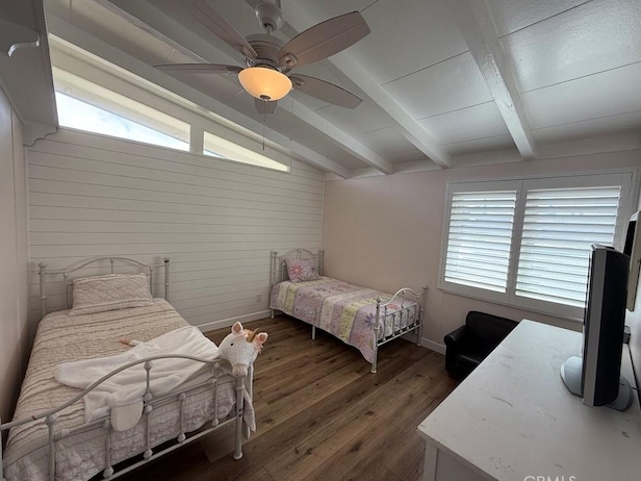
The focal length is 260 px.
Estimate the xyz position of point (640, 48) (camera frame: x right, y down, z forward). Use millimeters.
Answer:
(1703, -1020, 1375)

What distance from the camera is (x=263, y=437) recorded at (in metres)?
1.85

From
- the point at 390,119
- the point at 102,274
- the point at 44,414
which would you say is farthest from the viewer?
the point at 102,274

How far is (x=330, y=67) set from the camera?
177cm

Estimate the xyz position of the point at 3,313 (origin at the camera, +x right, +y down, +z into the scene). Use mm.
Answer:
(-1861, 432, 1561)

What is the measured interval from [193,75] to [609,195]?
3.80 metres

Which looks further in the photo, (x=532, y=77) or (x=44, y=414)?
(x=532, y=77)

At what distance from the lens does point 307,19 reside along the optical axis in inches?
62.2

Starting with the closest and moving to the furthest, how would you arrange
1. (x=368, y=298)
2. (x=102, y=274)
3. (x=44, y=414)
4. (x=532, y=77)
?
(x=44, y=414)
(x=532, y=77)
(x=102, y=274)
(x=368, y=298)

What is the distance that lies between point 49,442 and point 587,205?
382 centimetres

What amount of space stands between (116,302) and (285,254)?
7.35 feet

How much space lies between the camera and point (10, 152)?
5.85ft

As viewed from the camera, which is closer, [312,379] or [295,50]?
[295,50]

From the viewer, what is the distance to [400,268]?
141 inches

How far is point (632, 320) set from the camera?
1.63 meters

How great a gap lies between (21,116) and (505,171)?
14.3 ft

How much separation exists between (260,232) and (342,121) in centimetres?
195

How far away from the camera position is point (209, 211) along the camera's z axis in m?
3.36

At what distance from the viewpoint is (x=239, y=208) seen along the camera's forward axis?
3628 mm

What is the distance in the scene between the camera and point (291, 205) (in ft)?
13.8

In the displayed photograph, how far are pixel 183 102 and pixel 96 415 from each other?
300 cm

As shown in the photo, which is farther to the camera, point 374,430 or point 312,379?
point 312,379

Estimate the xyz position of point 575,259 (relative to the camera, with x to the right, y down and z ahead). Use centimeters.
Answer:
(226, 17, 228)
